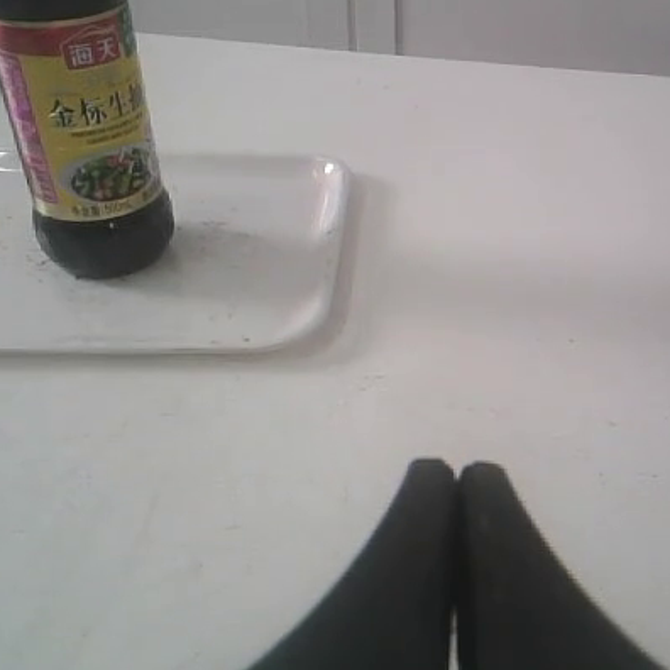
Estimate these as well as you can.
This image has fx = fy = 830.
Q1. Does reaching the tray seen at [281, 288] mean moving the hand left or right?
A1. Left

Q2. Should the end effector go left or right so it's aligned with the bottle seen at [78, 120]?
A2. Left

Q3. I'd like to know the vertical offset, gripper frame, from my fingers' line to the bottle seen at [78, 120]. Measure in mm. Roughly is fine.
A3. 16 millimeters up

Q4. Report the depth value at the bottle seen at [78, 120]. Measure in mm. Roughly is fine.
A4. 380 millimeters

Q5. Question for the scene: gripper goes 400 millimeters ahead in its facing direction — is the tray seen at [281, 288] still beyond it?
A5. No

